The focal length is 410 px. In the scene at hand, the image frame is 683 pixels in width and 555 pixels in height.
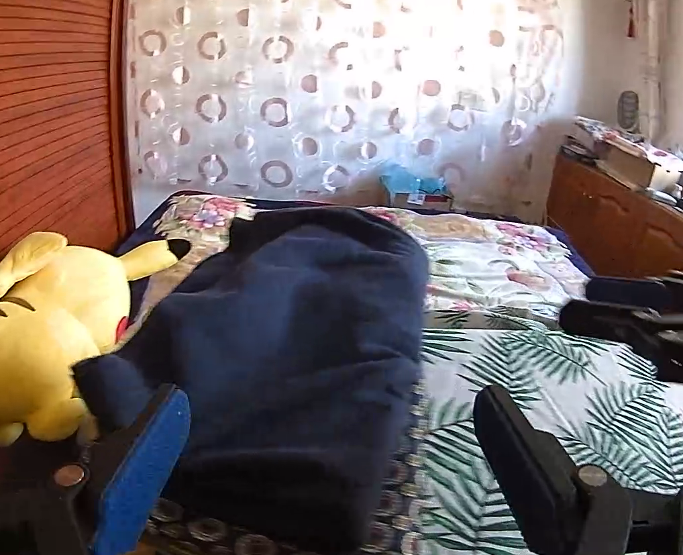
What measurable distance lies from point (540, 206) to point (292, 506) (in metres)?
2.25

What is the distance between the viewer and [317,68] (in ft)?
5.55

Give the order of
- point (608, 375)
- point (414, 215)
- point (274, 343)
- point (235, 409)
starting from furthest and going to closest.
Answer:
point (414, 215)
point (608, 375)
point (274, 343)
point (235, 409)

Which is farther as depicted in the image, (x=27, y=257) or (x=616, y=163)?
(x=616, y=163)

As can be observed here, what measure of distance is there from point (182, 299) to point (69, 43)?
0.81m

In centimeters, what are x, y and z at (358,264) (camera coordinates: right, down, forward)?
(1.1, -0.9, 27.1)

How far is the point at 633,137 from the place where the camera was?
62.86 inches

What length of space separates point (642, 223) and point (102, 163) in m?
1.92

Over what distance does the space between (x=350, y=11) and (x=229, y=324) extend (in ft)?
6.02

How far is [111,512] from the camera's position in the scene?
59mm

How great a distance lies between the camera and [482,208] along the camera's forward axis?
2028mm

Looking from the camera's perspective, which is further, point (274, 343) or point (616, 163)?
point (616, 163)

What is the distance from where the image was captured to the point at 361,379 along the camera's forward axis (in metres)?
0.20

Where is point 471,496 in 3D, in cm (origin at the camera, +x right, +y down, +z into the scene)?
(8.3, 13.8, 22.7)

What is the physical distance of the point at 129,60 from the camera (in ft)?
5.06

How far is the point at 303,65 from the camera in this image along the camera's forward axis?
5.510ft

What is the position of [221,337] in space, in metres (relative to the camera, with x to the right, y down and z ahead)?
(-0.059, 0.030, 0.198)

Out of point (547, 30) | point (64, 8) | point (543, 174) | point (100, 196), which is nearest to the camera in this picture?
point (64, 8)

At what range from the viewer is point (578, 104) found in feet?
5.91

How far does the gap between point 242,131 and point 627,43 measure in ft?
6.91

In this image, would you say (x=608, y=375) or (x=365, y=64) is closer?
(x=608, y=375)

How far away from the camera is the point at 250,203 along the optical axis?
131.5 cm

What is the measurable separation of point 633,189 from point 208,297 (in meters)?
1.84
